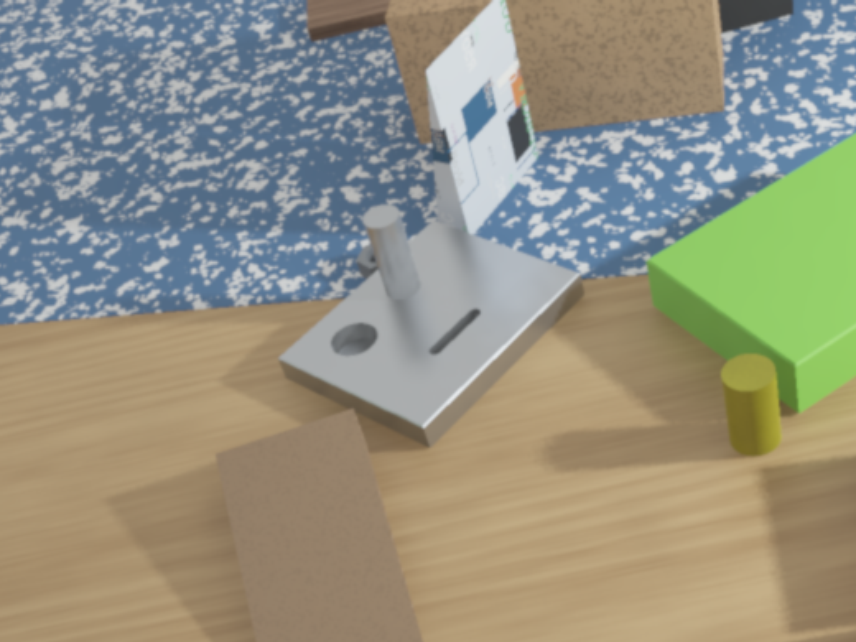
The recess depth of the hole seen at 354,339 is 0.8 cm.
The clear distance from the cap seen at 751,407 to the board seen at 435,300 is 9.0 cm.
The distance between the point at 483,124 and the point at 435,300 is 8.2 cm.
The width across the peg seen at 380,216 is 1.4 cm.
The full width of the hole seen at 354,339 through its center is 1.9 cm.
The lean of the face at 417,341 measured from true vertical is 90°.
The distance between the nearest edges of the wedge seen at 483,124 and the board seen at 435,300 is 0.5 cm.
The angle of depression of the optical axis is 40°.
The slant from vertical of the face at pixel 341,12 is 89°.
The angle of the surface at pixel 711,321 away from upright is 0°.
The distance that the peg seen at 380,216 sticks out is 3.6 cm.
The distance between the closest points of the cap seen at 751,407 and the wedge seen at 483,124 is 16.0 cm.
